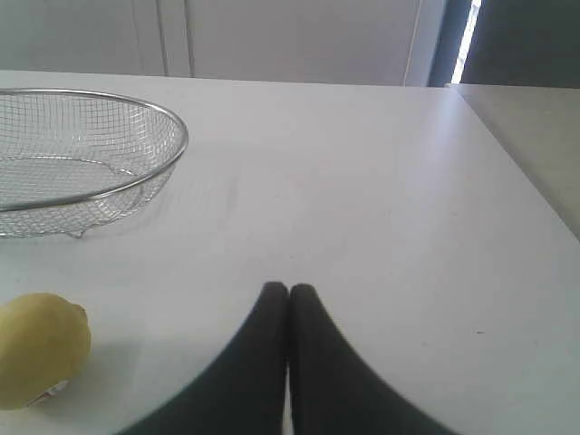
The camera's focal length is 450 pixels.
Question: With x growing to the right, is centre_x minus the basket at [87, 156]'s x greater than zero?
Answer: yes

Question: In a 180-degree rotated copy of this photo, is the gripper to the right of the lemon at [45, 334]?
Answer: no

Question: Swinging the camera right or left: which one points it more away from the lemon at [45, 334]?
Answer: right

